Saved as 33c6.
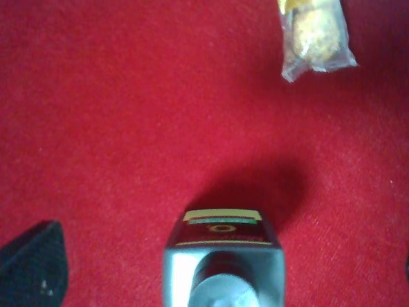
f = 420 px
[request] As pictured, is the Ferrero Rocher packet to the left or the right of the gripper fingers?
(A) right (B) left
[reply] (A)
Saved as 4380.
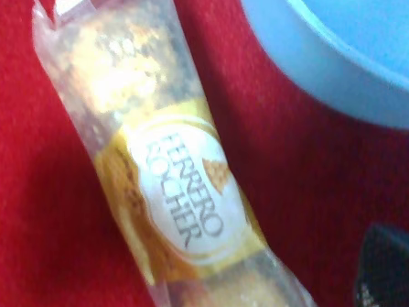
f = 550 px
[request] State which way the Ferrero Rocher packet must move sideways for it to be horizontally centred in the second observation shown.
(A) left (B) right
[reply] (B)
